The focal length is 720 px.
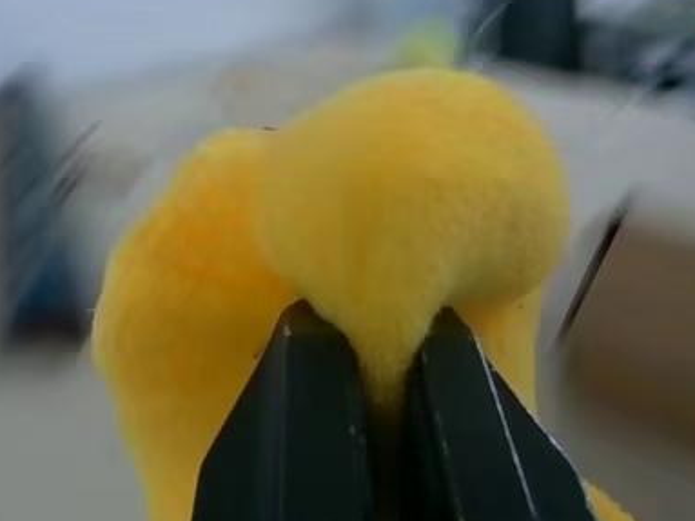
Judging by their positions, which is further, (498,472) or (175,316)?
(175,316)

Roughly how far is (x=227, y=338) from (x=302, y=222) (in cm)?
2.4

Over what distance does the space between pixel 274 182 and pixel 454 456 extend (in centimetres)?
4.2

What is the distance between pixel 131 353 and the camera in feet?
0.341

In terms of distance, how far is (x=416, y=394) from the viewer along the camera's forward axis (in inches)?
2.72

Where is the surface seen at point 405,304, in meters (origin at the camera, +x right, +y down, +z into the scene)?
(0.006, 0.005, 0.075)

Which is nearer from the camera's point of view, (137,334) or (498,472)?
(498,472)

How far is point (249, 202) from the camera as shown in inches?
3.74

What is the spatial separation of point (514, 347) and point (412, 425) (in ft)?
0.095

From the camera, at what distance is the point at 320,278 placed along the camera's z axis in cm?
8.0

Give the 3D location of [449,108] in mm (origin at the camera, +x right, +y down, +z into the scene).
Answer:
(12, -18, 87)

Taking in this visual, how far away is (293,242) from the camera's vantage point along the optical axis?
0.084m

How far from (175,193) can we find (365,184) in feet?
0.120

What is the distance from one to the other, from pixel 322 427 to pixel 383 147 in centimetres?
3.3

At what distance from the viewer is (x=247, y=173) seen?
9.7 cm

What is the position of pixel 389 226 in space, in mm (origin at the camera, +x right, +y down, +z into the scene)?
(4, -4, 76)

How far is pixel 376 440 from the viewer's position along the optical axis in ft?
0.243

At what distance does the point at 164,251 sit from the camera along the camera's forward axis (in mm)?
101

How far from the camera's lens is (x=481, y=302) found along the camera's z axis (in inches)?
3.42
